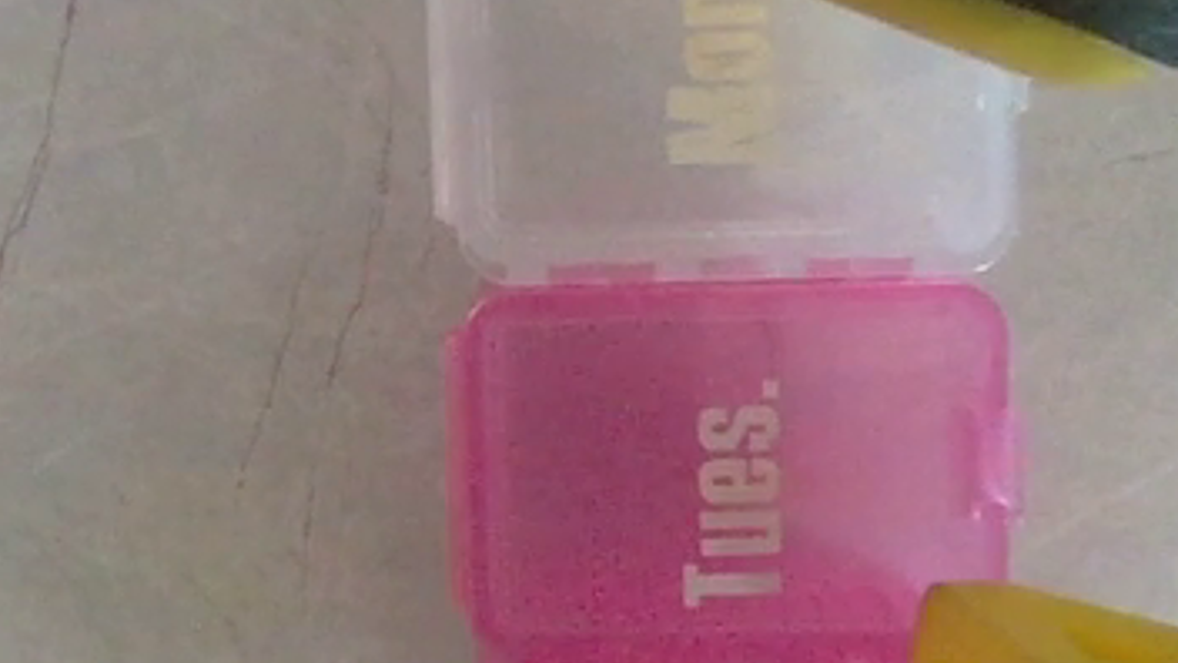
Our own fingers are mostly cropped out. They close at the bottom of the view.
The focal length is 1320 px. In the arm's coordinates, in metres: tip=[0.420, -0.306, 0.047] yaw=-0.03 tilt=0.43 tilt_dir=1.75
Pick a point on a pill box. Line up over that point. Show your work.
Pill box: at (731, 457)
Spot straight below the gripper: (441, 631)
Offset right in the image ≈ 0.021 m
Offset up in the image ≈ 0.014 m
Image right, in the arm's axes = (cos(yaw), sin(yaw)) = (cos(-0.03), sin(-0.03)) = (1.000, -0.030)
Image up, in the arm's axes = (-sin(yaw), cos(yaw)) = (0.030, 1.000)
Move = offset right × image right + offset up × image up = 0.021 × (1.000, -0.030) + 0.014 × (0.030, 1.000) = (0.021, 0.013) m
New position = tip + move = (0.420, -0.306) + (0.021, 0.013) = (0.441, -0.293) m
Length of the move = √(0.021² + 0.013²) = 0.025 m
Lined up to begin with (within 0.02 m)? 0.025 ≥ 0.02, so no
